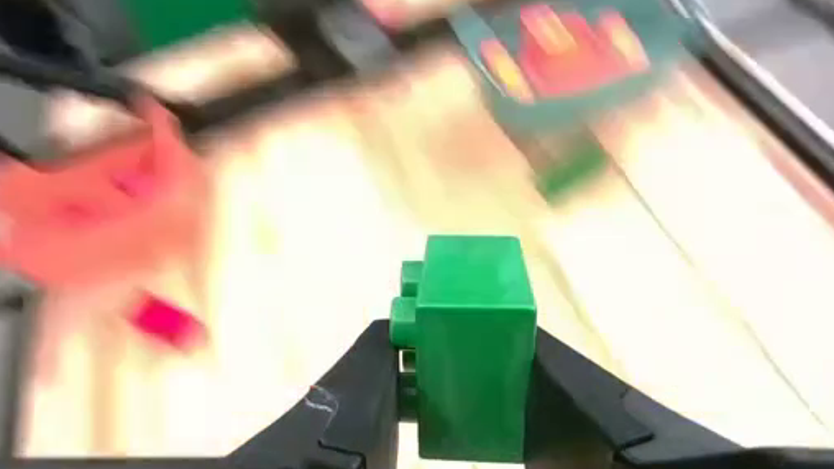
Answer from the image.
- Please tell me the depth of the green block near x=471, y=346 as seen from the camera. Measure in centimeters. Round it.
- 9 centimeters
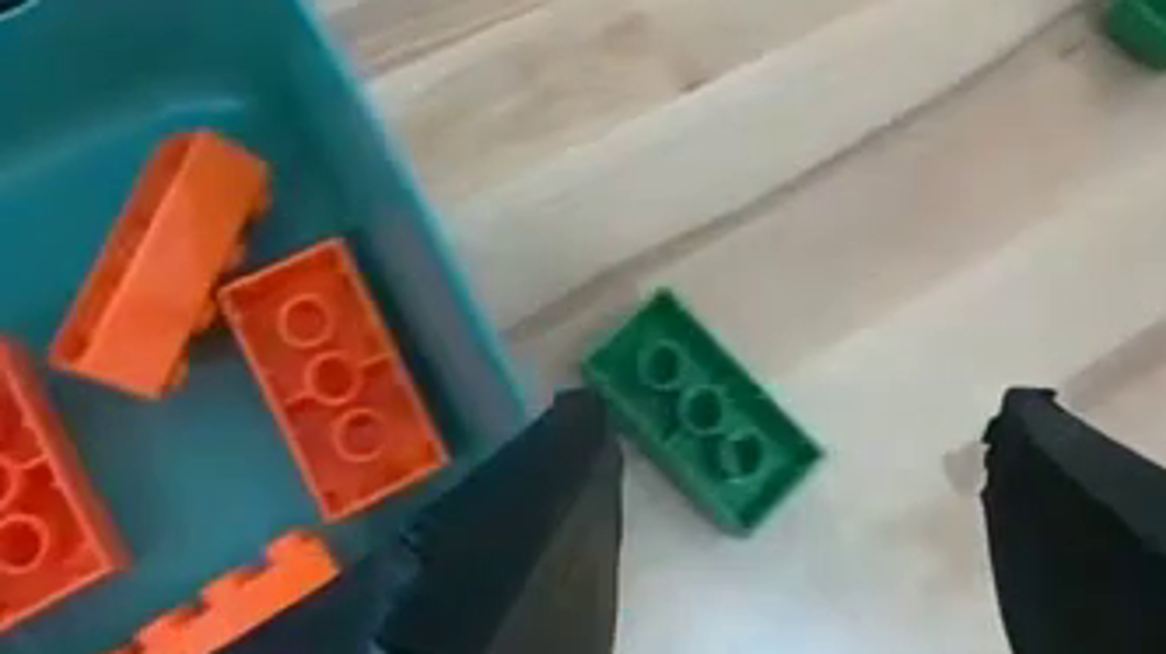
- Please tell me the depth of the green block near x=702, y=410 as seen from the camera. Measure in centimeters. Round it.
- 30 centimeters
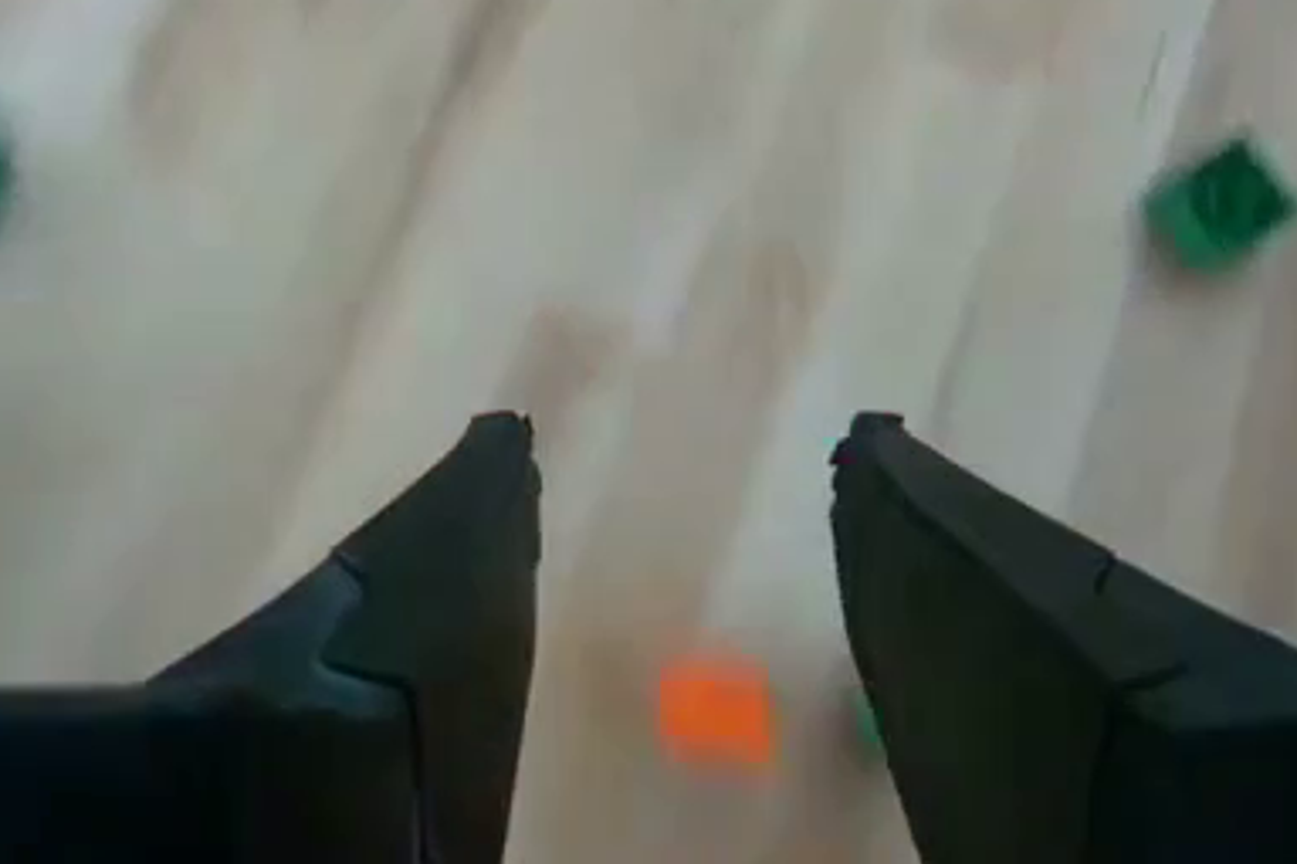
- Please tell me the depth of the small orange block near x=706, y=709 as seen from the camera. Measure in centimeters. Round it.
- 32 centimeters
